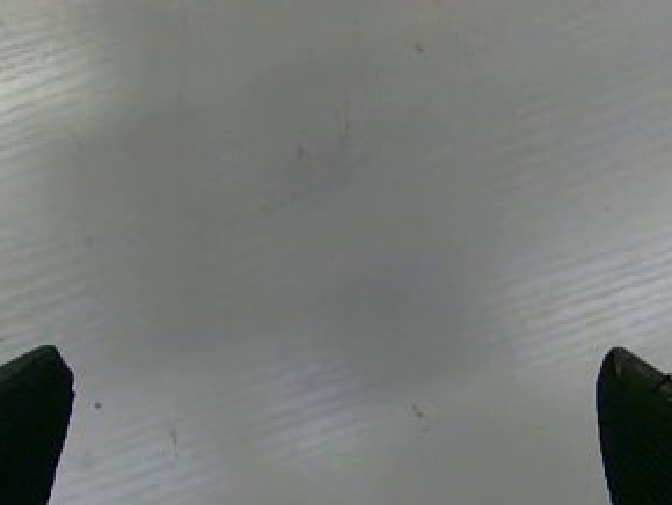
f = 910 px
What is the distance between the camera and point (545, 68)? about 0.305 metres
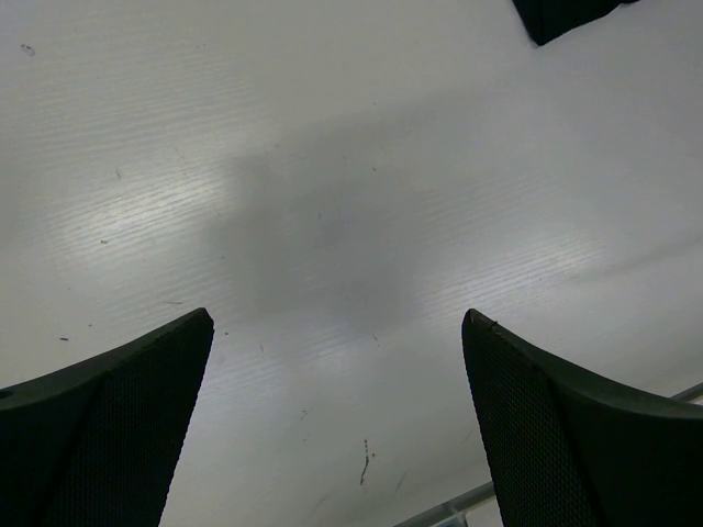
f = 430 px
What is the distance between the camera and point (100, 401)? about 0.083 metres
